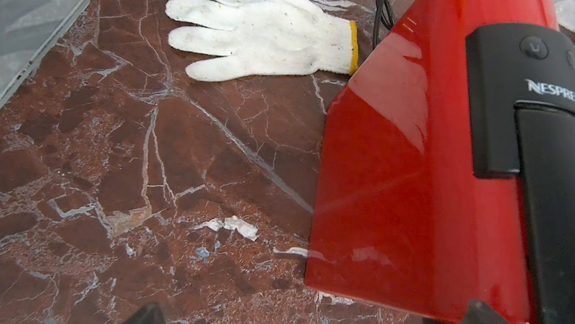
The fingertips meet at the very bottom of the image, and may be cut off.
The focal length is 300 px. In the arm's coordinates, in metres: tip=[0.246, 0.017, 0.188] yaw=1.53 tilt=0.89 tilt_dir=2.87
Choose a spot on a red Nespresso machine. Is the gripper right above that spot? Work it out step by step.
Red Nespresso machine: pixel (463, 202)
Where the gripper would land: (257, 292)
Error right in the image ≈ 0.066 m
Error up in the image ≈ 0.038 m
Image right, in the arm's axes = (cos(yaw), sin(yaw)) = (cos(1.53), sin(1.53)) = (0.041, 0.999)
Image up, in the arm's axes = (-sin(yaw), cos(yaw)) = (-0.999, 0.041)
Move = error right * image right + error up * image up = 0.066 * (0.041, 0.999) + 0.038 * (-0.999, 0.041) = (-0.035, 0.067) m
Goal = tip + move = (0.246, 0.017) + (-0.035, 0.067) = (0.211, 0.084) m
Distance to move = sqrt((-0.035)^2 + 0.067^2) = 0.076 m
Lined up (within 0.02 m)? 0.076 >= 0.02, so no
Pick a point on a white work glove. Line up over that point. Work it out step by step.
White work glove: pixel (272, 34)
Where the gripper would land: (257, 292)
Error right in the image ≈ -0.001 m
Error up in the image ≈ 0.247 m
Image right, in the arm's axes = (cos(yaw), sin(yaw)) = (cos(1.53), sin(1.53)) = (0.041, 0.999)
Image up, in the arm's axes = (-sin(yaw), cos(yaw)) = (-0.999, 0.041)
Move = error right * image right + error up * image up = -0.001 * (0.041, 0.999) + 0.247 * (-0.999, 0.041) = (-0.247, 0.009) m
Goal = tip + move = (0.246, 0.017) + (-0.247, 0.009) = (-0.001, 0.026) m
Distance to move = sqrt((-0.247)^2 + 0.009^2) = 0.247 m
Lined up already (within 0.02 m)? 0.247 >= 0.02, so no
